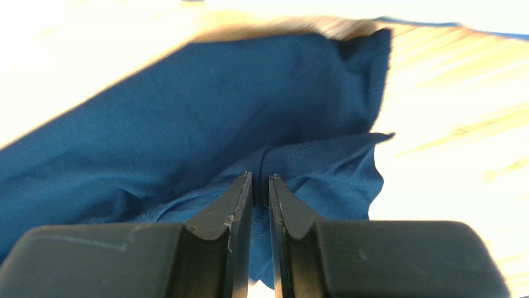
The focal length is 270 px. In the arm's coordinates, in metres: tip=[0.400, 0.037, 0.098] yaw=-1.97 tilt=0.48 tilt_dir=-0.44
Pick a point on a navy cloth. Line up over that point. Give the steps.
Navy cloth: pixel (259, 106)
Where the gripper would land: (259, 132)
Error right in the picture ~ 0.001 m
Error up in the picture ~ 0.022 m
Picture right, in the arm's axes = (cos(yaw), sin(yaw)) = (cos(-1.97), sin(-1.97)) = (-0.389, -0.921)
Picture up, in the arm's axes = (-sin(yaw), cos(yaw)) = (0.921, -0.389)
Move = error right * picture right + error up * picture up = 0.001 * (-0.389, -0.921) + 0.022 * (0.921, -0.389) = (0.020, -0.009) m
Goal = tip + move = (0.400, 0.037) + (0.020, -0.009) = (0.420, 0.028) m
Distance to move = sqrt(0.020**2 + (-0.009)**2) = 0.022 m
Lined up before the move (within 0.02 m)? 0.022 >= 0.02, so no
